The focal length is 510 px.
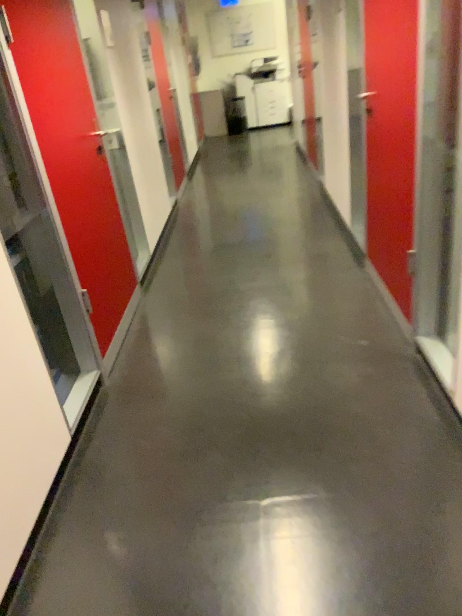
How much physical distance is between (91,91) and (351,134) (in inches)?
70.8

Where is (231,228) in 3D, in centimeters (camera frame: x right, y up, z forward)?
(1, 62, 435)

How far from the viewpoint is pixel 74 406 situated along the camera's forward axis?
2.10m

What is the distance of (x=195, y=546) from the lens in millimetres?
1598

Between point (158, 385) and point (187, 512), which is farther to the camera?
point (158, 385)

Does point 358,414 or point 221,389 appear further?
point 221,389

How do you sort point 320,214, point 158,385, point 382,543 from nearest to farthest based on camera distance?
point 382,543
point 158,385
point 320,214

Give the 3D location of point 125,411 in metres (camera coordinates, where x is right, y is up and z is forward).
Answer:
(-0.47, -0.50, 2.29)

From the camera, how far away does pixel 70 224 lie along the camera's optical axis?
7.19ft

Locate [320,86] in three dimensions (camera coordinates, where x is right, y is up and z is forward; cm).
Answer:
(82, 196, 462)

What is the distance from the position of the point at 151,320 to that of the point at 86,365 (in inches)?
27.8

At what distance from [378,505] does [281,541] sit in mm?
335

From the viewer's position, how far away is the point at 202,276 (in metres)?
3.52

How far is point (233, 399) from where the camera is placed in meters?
2.25

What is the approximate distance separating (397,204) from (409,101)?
53 cm

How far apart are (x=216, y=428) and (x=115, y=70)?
2361 mm

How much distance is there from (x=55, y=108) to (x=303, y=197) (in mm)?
3126

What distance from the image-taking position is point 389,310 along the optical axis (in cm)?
275

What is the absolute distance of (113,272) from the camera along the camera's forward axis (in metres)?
2.72

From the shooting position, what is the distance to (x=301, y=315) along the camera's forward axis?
2.84 m

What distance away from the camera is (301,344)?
8.45 feet

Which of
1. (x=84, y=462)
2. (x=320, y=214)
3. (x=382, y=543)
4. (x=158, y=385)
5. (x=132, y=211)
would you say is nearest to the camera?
(x=382, y=543)

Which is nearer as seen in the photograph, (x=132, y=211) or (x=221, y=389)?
(x=221, y=389)
